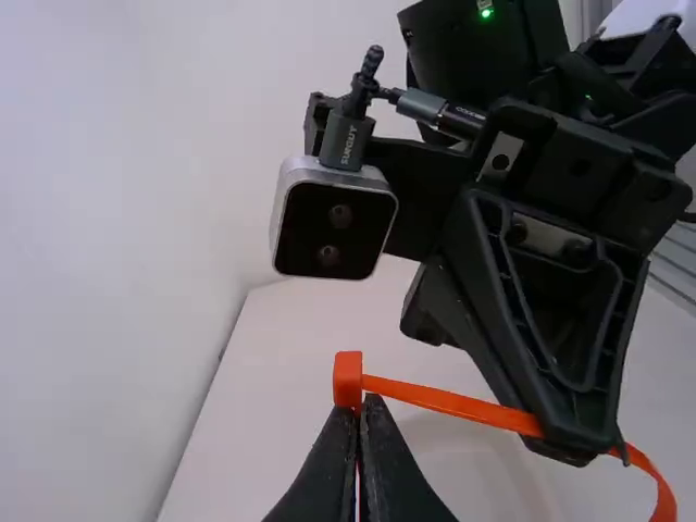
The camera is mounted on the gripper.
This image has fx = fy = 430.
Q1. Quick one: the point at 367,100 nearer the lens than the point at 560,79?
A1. Yes

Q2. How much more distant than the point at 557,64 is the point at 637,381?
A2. 9.7 in

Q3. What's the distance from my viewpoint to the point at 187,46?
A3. 29.4 in

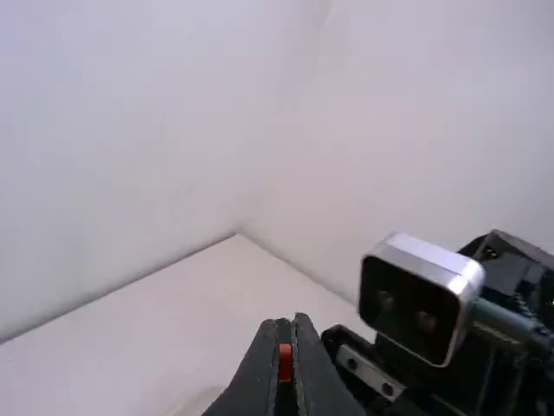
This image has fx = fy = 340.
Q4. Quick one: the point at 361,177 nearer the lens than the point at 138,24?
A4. No

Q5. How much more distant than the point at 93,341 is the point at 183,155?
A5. 4.6 in

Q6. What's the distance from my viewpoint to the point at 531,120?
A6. 28.4 in

